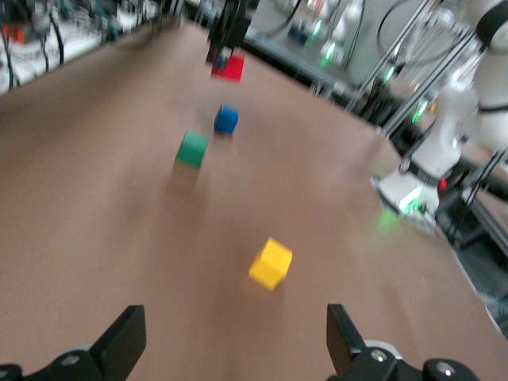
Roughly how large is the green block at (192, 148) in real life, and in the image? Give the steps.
Physical size ~ 6.7 cm
Edge pixels: (187, 163), (198, 133)
Size in pixels = sqrt((198 - 187)**2 + (163 - 133)**2) = 32 px
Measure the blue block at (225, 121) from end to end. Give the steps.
Physical size ~ 6.9 cm
Edge pixels: (221, 132), (231, 107)
Size in pixels = sqrt((231 - 221)**2 + (132 - 107)**2) = 27 px
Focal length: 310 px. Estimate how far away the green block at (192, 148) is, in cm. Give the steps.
Depth = focal length * physical size / size in pixels = 310 * 6.7 / 32 = 64.9 cm
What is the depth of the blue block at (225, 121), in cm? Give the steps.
Depth = focal length * physical size / size in pixels = 310 * 6.9 / 27 = 79.2 cm
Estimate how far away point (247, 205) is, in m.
0.643
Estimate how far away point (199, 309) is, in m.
0.431
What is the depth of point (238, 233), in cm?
57.4
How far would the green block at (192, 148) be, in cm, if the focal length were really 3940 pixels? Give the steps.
Depth = focal length * physical size / size in pixels = 3940 * 6.7 / 32 = 824.9 cm
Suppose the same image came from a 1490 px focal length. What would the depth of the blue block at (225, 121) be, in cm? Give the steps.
Depth = focal length * physical size / size in pixels = 1490 * 6.9 / 27 = 380.8 cm
